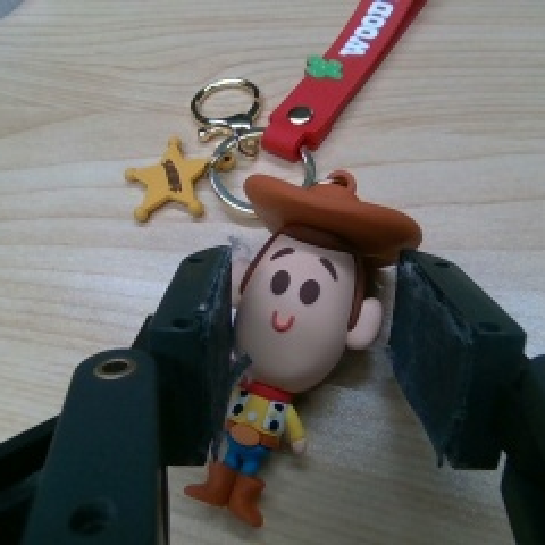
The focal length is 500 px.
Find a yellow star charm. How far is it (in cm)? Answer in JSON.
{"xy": [169, 178], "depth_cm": 14.6}
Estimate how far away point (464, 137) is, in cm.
14.5
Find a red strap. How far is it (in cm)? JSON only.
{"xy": [316, 103], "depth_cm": 15.0}
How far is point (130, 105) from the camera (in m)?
0.17
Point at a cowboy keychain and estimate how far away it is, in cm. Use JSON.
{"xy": [309, 314], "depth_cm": 8.5}
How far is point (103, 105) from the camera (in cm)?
17.2
